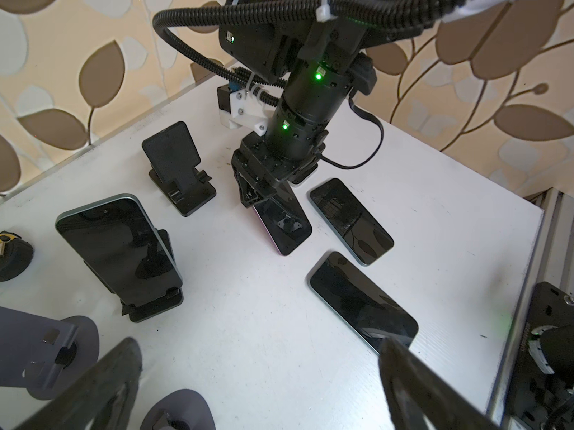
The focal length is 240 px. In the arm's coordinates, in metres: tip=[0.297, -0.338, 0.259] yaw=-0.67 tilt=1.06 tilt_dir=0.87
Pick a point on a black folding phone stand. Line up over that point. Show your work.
Black folding phone stand: pixel (169, 148)
Where the gripper would land: (250, 375)
Offset right in the image: about -0.120 m
Offset up in the image: about 0.256 m
Image right, in the arm's axes = (cos(yaw), sin(yaw)) = (cos(-0.67), sin(-0.67)) = (0.784, -0.621)
Image up, in the arm's axes = (-sin(yaw), cos(yaw)) = (0.621, 0.784)
Move = offset right * image right + offset up * image up = -0.120 * (0.784, -0.621) + 0.256 * (0.621, 0.784) = (0.065, 0.275) m
Goal = tip + move = (0.297, -0.338) + (0.065, 0.275) = (0.362, -0.063) m
Length of the move = sqrt(0.065^2 + 0.275^2) = 0.283 m
Lined up before the move (within 0.02 m)? 0.283 >= 0.02, so no
